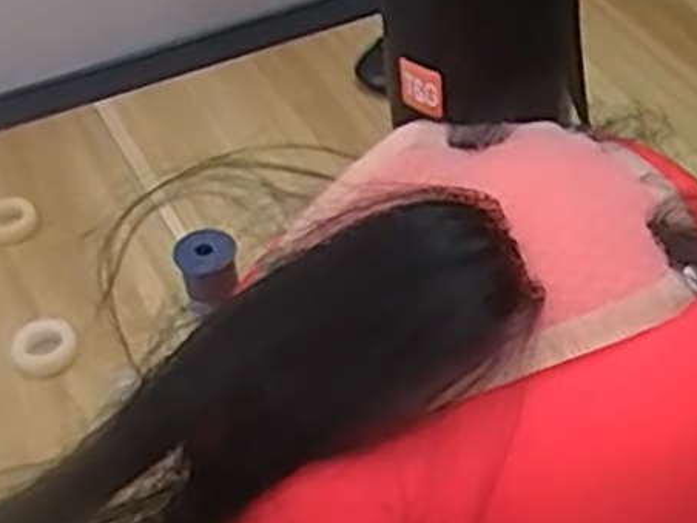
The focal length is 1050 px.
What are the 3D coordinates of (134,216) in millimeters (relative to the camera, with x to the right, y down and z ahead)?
(-93, -19, 473)

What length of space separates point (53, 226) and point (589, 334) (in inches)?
11.18

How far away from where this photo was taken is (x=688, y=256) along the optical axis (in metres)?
0.274

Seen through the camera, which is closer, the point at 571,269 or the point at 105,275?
the point at 571,269

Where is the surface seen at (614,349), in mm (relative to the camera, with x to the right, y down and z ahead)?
(68, 22, 260)

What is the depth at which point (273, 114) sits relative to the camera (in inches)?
20.36

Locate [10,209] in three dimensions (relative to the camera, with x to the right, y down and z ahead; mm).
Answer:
(-145, -22, 470)

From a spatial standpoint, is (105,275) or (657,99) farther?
(657,99)

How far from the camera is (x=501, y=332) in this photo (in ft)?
0.850

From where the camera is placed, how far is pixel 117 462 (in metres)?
0.314

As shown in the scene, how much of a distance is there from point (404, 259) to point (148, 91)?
0.309 m

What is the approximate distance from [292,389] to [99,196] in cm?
23.7

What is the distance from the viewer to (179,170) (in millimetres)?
494

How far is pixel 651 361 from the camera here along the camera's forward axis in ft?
0.866

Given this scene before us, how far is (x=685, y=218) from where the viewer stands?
27.7 centimetres

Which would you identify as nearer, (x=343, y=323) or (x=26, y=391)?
(x=343, y=323)

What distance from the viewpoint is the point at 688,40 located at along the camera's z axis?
0.551 meters

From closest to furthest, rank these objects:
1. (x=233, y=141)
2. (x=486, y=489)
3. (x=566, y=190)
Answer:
(x=486, y=489)
(x=566, y=190)
(x=233, y=141)

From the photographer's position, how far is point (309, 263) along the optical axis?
0.912 feet

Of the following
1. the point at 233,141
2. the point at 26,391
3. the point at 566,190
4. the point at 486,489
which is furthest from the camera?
the point at 233,141

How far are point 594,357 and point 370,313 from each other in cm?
5.8

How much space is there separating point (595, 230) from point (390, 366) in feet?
0.219

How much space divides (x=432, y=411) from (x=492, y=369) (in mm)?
18
